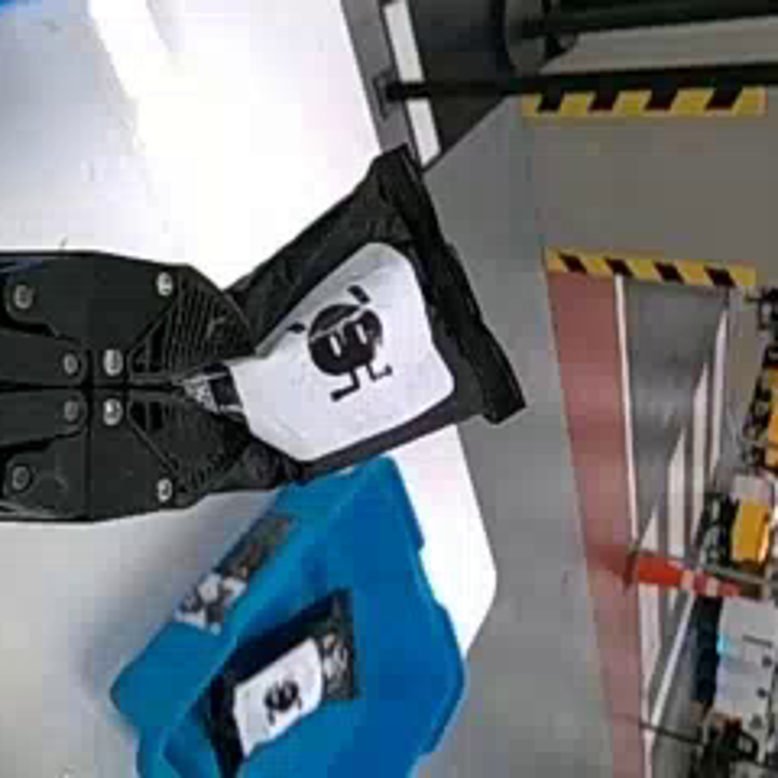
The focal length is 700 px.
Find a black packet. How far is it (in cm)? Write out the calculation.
Position in the image: (290, 672)
Endpoints: (209, 727), (352, 638)
Apparent size = sqrt((352 - 209)**2 + (727 - 638)**2) = 168 px
Physical size ~ 11.7 cm
Distance = focal length * physical size / apparent size = 700 * 11.7 / 168 = 48.7 cm
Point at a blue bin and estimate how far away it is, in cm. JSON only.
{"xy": [351, 546], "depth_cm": 56.1}
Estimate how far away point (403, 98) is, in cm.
173.8
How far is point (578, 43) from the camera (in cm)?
264.6
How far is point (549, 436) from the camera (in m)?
3.243
